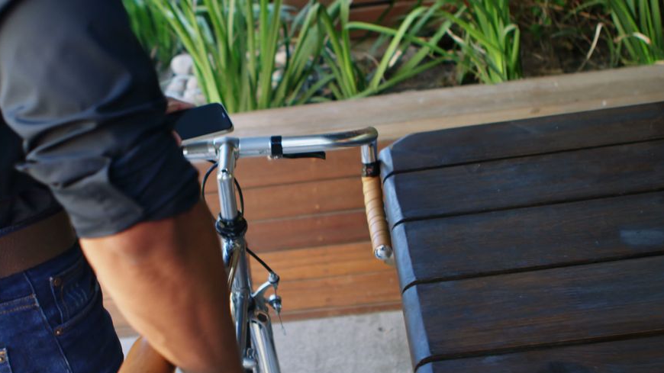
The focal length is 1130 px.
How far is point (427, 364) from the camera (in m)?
1.275
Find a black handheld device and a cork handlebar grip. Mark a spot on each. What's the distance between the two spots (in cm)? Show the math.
Black handheld device: pixel (201, 121), depth: about 140.3 cm
Cork handlebar grip: pixel (376, 217), depth: about 151.3 cm
Gap across the image: about 25.9 cm
Depth gap = 151.3 - 140.3 = 11.0 cm
Total distance = sqrt(gap across the image^2 + depth gap^2) = sqrt(25.9^2 + 11.0^2) = 28.1 cm
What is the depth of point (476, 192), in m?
1.578
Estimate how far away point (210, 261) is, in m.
1.032
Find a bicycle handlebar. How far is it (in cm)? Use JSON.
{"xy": [314, 150], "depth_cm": 148.5}
